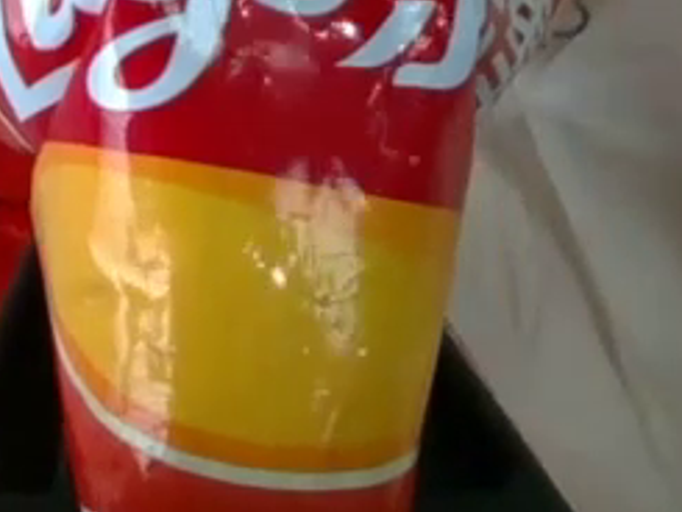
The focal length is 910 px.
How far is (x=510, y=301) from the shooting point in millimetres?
233

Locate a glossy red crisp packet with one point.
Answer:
[254, 6]

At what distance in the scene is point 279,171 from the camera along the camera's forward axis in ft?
0.203

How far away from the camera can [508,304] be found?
23.2cm

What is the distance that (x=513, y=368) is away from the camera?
0.226 meters

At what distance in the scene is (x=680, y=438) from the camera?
219 mm
